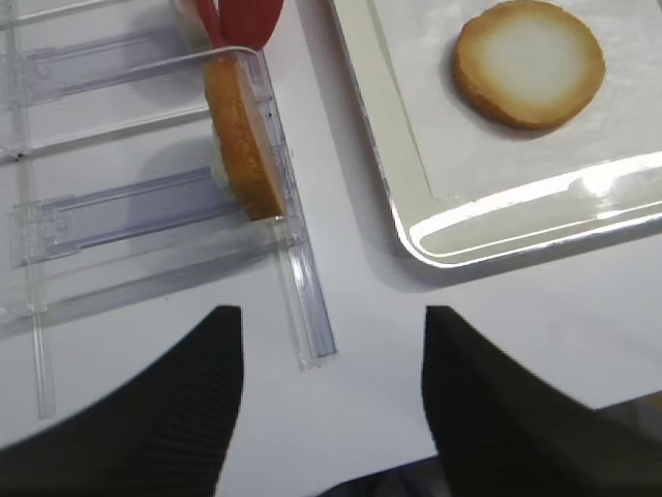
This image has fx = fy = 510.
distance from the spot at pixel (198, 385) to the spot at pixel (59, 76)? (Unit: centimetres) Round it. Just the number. 35
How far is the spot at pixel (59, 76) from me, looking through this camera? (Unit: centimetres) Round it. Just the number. 36
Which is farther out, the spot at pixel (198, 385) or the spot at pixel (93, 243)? spot at pixel (93, 243)
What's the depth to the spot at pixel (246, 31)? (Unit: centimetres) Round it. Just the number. 33
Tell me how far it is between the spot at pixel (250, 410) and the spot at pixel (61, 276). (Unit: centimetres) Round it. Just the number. 15
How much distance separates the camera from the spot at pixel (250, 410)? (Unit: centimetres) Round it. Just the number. 30
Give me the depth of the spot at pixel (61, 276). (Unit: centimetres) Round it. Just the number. 33
